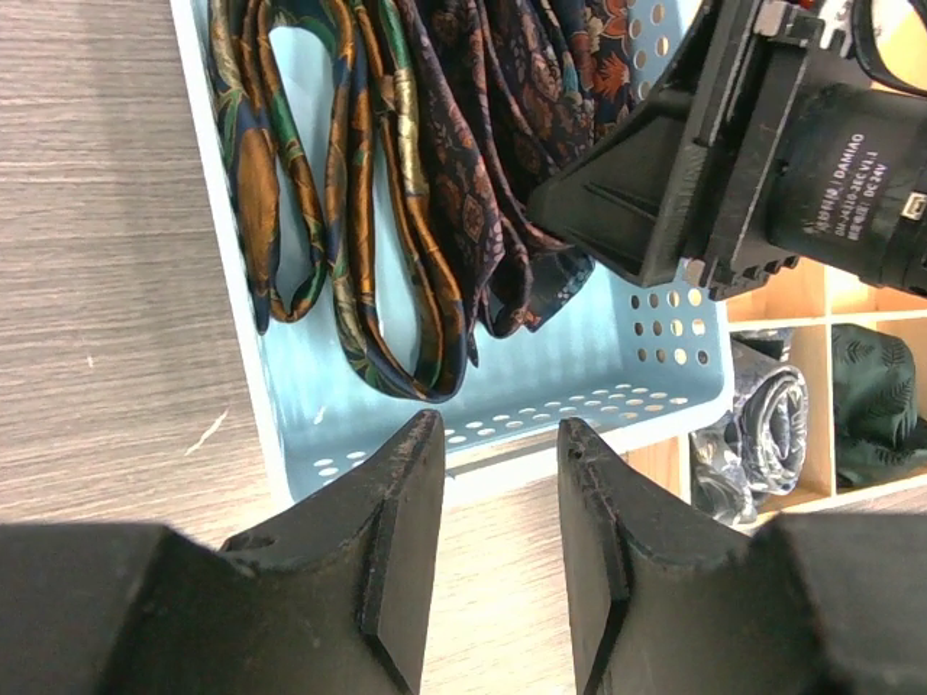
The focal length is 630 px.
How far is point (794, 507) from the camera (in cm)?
36.0
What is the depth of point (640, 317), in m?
0.34
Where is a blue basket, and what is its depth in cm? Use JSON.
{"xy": [622, 365], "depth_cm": 36.5}
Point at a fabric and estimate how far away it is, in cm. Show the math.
Location: (890, 442)
Opposite edges: (890, 336), (896, 476)
Span in pixels = √((896 − 890)² + (476 − 336)²) = 140 px
Physical span ≈ 8.6 cm
Depth = focal length × physical span ÷ span in pixels = 630 × 8.6 ÷ 140 = 38.7 cm
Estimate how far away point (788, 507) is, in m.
0.36
